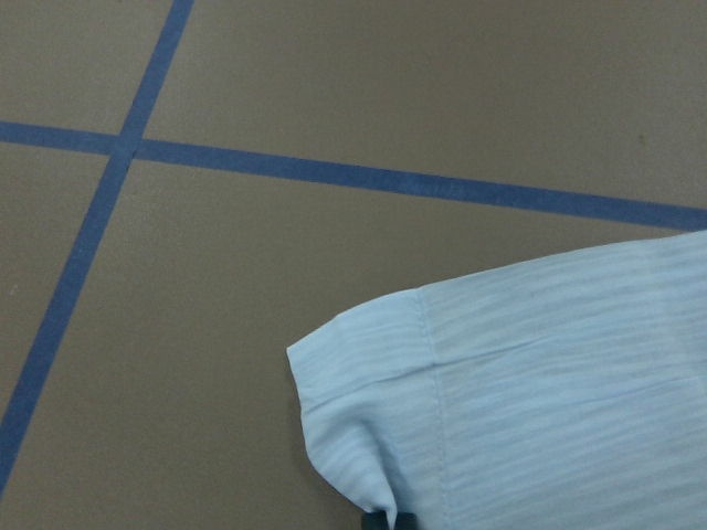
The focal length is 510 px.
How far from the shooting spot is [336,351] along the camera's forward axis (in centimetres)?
17.2

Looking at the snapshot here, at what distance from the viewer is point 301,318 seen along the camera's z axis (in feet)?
0.589

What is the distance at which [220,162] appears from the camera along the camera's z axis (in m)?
0.205

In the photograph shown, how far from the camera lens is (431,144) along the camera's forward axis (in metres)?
0.202

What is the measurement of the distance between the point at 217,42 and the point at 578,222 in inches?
6.73

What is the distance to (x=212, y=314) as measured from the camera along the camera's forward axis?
0.182 m

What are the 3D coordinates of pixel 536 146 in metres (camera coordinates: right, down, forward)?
(0.071, -0.047, 0.199)

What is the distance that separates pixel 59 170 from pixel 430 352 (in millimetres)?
166

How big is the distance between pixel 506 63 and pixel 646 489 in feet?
0.543

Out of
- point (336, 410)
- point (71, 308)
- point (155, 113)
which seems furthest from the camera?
point (155, 113)

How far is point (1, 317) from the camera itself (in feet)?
0.613

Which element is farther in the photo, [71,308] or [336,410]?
[71,308]

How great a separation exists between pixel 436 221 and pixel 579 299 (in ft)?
0.183

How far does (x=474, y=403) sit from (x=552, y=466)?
0.095ft

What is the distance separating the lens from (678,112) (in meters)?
0.200

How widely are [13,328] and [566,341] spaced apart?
193 mm

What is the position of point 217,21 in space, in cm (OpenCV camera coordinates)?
(-6.2, -11.2, 23.4)

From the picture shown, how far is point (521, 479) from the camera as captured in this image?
155 mm

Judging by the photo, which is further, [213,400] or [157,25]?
[157,25]

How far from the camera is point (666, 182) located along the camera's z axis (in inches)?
7.45

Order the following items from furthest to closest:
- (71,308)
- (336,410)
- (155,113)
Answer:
(155,113) → (71,308) → (336,410)

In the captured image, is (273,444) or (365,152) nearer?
(273,444)

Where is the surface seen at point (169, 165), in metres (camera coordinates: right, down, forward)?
(-0.074, -0.041, 0.207)
